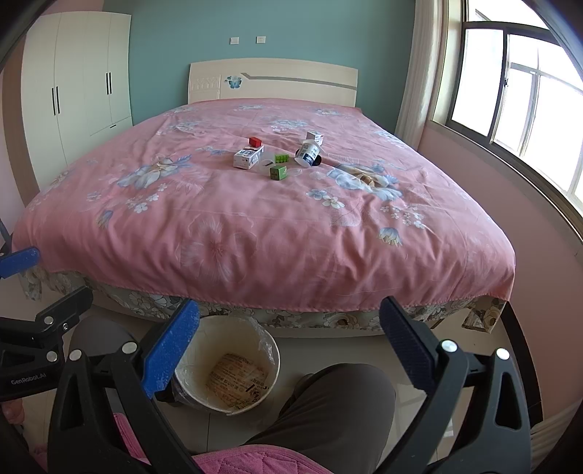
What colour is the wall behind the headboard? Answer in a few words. Muted teal green
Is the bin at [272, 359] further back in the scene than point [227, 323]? no
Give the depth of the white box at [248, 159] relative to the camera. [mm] ~569 mm
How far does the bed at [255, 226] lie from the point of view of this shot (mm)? ~397 mm
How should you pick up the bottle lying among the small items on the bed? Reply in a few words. Grip gently around its body
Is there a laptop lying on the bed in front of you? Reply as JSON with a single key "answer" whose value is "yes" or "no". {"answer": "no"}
